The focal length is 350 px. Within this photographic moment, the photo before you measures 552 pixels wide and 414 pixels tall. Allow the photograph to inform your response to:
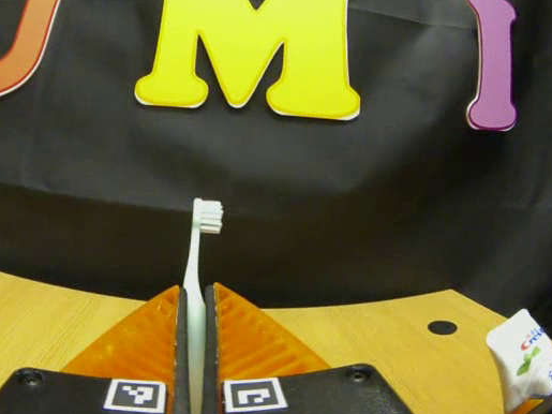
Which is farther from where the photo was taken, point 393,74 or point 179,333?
point 393,74

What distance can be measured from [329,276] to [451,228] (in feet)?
0.83

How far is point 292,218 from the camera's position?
502 millimetres

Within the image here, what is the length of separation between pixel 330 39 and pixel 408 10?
0.604 feet

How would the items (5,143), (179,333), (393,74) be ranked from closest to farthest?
1. (179,333)
2. (5,143)
3. (393,74)

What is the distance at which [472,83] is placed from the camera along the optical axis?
50.6cm

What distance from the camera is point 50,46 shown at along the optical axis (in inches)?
15.14

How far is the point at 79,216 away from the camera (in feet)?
1.41

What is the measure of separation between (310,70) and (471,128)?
1.042ft

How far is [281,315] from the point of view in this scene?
1.573 feet

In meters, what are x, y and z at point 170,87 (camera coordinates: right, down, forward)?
(-0.145, -0.189, 0.436)

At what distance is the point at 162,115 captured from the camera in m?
0.44

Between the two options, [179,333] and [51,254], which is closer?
[179,333]

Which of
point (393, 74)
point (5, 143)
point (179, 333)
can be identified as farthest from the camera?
point (393, 74)

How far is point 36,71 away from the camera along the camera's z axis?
38.5cm

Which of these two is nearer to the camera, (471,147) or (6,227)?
(6,227)

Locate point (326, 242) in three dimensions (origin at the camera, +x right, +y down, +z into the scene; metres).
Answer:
(0.079, 0.064, 0.527)

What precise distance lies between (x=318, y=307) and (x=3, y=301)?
451 millimetres

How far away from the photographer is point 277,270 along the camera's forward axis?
1.708ft

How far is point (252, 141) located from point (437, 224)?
37.8cm

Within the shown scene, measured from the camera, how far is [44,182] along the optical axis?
0.41 m

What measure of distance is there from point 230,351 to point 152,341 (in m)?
0.03

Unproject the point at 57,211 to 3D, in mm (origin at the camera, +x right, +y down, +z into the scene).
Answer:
(-309, 20, 421)
